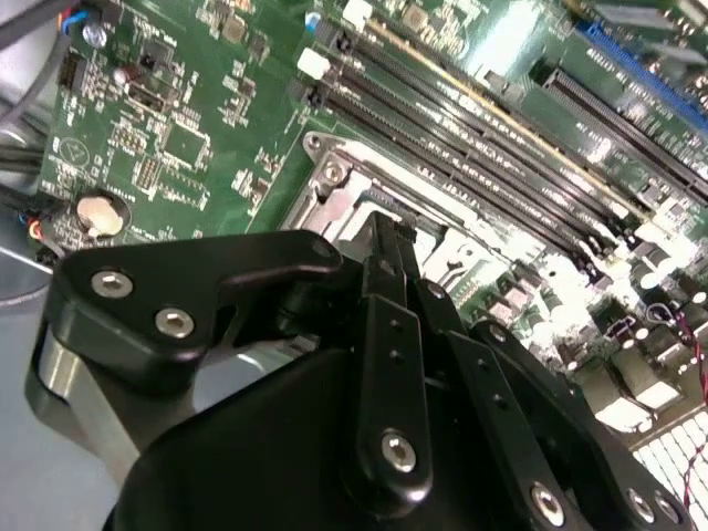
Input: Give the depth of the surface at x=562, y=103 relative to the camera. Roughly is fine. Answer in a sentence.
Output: In camera coordinates, the surface at x=562, y=103 has a depth of 0.16 meters.
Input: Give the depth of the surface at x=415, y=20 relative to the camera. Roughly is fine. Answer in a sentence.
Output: In camera coordinates, the surface at x=415, y=20 has a depth of 0.15 meters.
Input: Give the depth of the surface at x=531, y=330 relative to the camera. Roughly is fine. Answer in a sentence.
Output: In camera coordinates, the surface at x=531, y=330 has a depth of 0.22 meters.
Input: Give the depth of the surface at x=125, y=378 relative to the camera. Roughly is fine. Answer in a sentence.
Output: In camera coordinates, the surface at x=125, y=378 has a depth of 0.07 meters.
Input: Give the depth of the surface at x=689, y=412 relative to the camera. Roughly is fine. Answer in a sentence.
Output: In camera coordinates, the surface at x=689, y=412 has a depth of 0.20 meters.
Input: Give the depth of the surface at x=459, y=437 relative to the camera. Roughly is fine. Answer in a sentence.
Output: In camera coordinates, the surface at x=459, y=437 has a depth of 0.08 meters.
